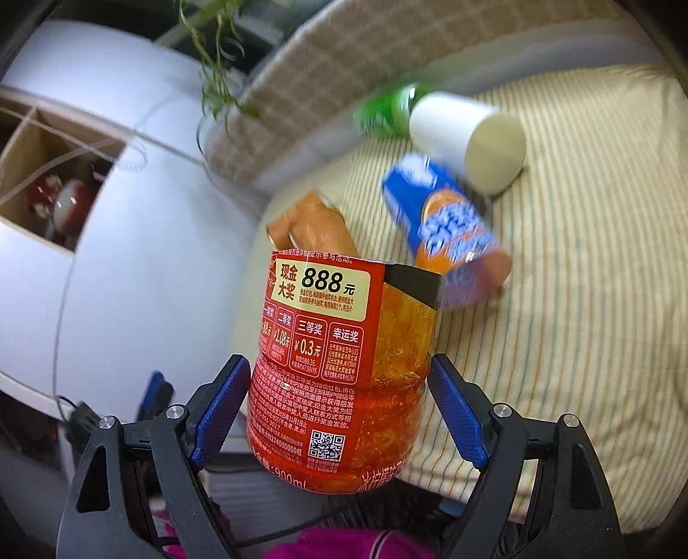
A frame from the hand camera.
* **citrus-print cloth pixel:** Citrus-print cloth not found.
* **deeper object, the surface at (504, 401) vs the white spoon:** No white spoon in this image.
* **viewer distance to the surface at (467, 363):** 170 millimetres.
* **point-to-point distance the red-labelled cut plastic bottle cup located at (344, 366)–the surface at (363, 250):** 221 millimetres.
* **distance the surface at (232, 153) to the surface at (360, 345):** 538 millimetres.
